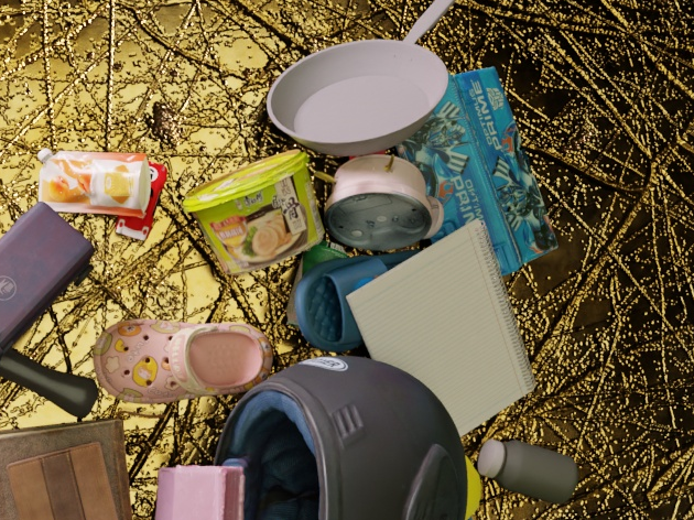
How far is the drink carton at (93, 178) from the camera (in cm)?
109.4
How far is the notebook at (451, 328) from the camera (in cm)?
114.5
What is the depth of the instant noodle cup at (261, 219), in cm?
109.4
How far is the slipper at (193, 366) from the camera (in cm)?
109.3
